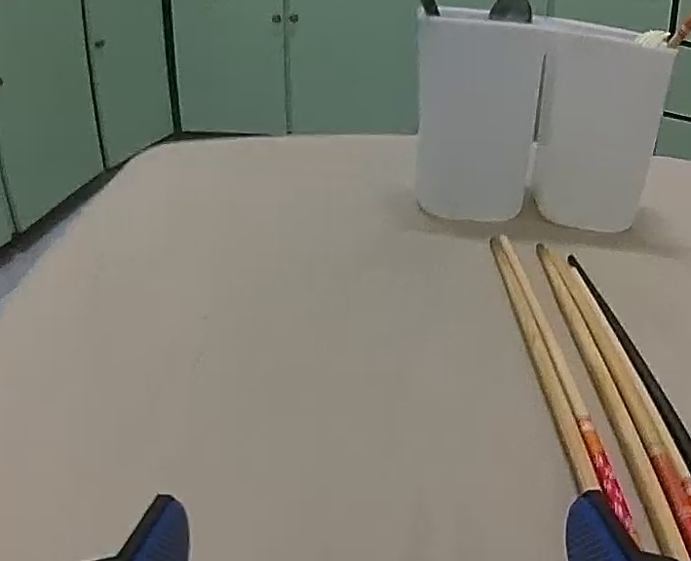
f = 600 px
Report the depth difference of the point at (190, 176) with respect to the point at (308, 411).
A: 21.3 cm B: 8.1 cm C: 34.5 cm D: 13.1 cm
A

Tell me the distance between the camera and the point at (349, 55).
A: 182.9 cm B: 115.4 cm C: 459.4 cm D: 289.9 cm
A

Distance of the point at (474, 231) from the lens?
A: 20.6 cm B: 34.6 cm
B

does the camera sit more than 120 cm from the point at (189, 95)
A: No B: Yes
B

